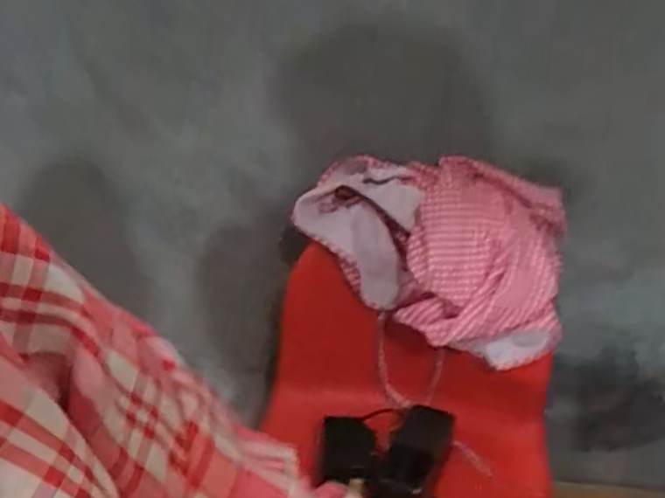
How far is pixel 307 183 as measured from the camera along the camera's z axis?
79.8cm

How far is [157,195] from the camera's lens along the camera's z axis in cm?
85.0

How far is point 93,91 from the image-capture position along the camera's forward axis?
0.791 metres

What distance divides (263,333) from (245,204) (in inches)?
7.92

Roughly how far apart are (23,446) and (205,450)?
102 millimetres

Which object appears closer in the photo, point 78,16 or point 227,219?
point 78,16

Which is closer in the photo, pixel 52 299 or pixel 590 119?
pixel 52 299

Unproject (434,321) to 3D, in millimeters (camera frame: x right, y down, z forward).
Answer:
(112, 80, 710)

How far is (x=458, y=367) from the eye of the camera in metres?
0.776

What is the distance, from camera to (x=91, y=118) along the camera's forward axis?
0.814 meters

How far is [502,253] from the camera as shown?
2.303ft

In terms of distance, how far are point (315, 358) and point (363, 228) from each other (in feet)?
0.606

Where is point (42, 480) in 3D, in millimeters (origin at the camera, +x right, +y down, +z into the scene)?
(-78, 63, 175)

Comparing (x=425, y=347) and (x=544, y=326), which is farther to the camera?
(x=425, y=347)

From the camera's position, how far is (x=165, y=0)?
0.676 m

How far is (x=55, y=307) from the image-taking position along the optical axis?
0.215 m

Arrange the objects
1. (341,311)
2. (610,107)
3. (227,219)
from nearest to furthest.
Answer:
(610,107) → (341,311) → (227,219)

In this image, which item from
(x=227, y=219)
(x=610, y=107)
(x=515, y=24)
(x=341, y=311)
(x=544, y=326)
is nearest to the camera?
(x=515, y=24)

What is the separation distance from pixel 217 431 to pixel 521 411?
1.889 feet

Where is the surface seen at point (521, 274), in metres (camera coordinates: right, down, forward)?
(0.205, 0.028, 0.699)

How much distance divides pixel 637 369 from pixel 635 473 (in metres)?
0.215

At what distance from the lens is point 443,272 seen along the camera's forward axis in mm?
700

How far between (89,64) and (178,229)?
9.15 inches
